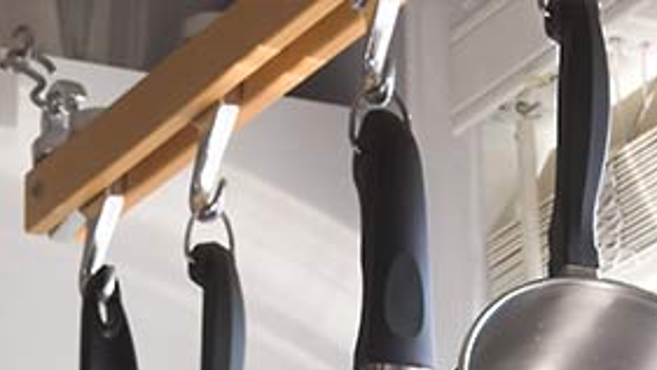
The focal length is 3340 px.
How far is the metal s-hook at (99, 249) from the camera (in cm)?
196.1
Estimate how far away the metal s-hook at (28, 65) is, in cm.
220.9
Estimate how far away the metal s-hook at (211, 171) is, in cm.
182.1
